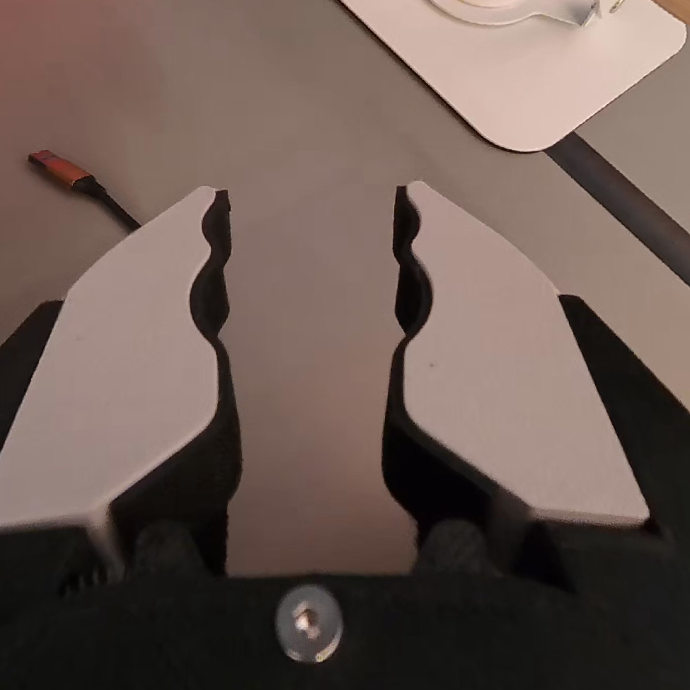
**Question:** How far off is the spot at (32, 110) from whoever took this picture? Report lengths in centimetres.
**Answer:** 28.1 centimetres

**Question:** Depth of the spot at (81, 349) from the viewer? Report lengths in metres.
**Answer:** 0.084 metres

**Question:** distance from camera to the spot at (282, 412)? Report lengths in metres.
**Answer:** 0.259 metres

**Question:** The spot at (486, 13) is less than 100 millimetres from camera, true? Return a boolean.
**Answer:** false

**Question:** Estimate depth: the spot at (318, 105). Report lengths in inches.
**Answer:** 11.7 inches

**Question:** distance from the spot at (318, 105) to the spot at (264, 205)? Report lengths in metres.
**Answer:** 0.069 metres

